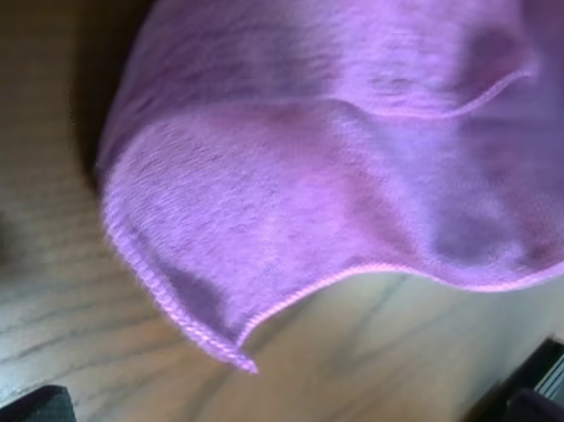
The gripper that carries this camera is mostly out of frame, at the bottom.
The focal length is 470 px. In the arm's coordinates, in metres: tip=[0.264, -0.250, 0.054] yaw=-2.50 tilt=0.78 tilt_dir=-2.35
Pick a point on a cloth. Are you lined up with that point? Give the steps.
Cloth: pixel (467, 135)
Spot straight below the gripper: (125, 303)
Gap right in the picture ≈ 0.137 m
Gap up in the picture ≈ 0.043 m
Picture right, in the arm's axes = (cos(yaw), sin(yaw)) = (cos(-2.50), sin(-2.50)) = (-0.801, -0.598)
Picture up, in the arm's axes = (-sin(yaw), cos(yaw)) = (0.598, -0.801)
Move = gap right * picture right + gap up * picture up = 0.137 * (-0.801, -0.598) + 0.043 * (0.598, -0.801) = (-0.084, -0.116) m
New position = tip + move = (0.264, -0.250) + (-0.084, -0.116) = (0.180, -0.366) m
Length of the move = sqrt((-0.084)^2 + (-0.116)^2) = 0.143 m
Lined up (within 0.02 m)? 0.143 >= 0.02, so no
